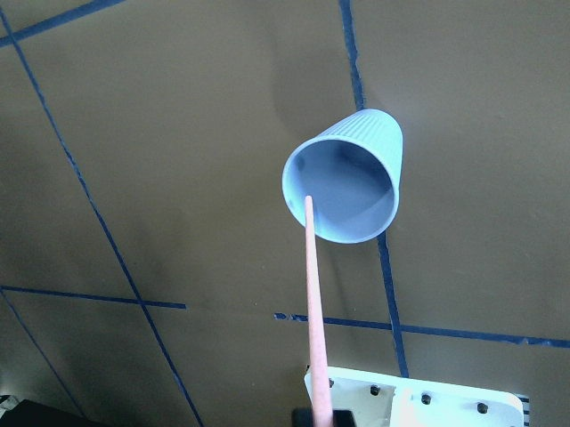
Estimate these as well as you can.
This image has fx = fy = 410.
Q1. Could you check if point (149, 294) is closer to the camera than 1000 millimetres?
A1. Yes

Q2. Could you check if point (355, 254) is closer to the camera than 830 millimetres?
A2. Yes

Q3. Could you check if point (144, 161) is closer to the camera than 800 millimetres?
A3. Yes

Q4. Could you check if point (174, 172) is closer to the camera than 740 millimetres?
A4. Yes

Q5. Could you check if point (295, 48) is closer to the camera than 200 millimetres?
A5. No

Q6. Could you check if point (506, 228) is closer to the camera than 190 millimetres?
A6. No

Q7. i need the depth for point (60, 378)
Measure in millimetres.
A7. 935 millimetres

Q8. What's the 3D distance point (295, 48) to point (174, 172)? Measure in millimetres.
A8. 211 millimetres

